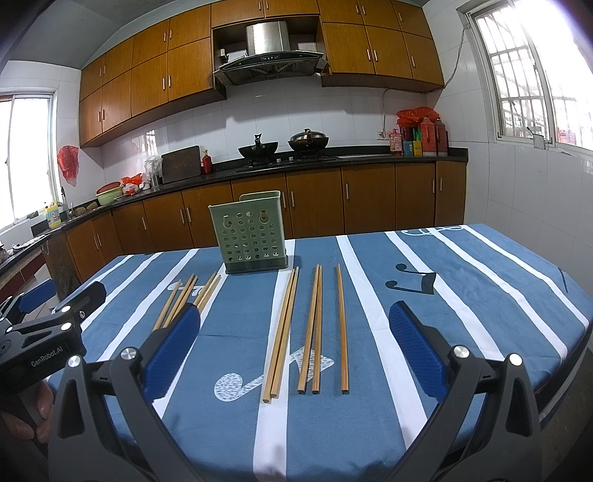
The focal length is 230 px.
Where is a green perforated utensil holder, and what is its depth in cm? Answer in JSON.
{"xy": [248, 226], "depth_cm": 41.2}
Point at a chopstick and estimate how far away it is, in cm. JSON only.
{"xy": [340, 288], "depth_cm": 35.7}
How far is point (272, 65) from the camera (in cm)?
137.0
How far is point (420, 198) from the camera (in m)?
1.577
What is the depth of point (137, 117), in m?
1.443
